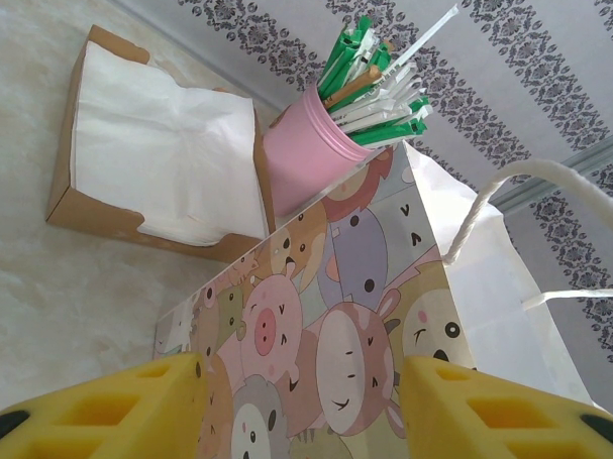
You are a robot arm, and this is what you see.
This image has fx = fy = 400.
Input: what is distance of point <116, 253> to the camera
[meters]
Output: Around 0.352 m.
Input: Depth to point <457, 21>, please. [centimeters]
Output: Around 61.4 cm.
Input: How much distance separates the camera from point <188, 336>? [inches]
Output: Around 11.7 in.
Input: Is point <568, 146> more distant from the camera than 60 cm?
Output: Yes.
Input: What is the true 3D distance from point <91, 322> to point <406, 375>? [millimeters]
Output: Around 295 mm.
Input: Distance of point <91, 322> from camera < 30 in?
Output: Yes.
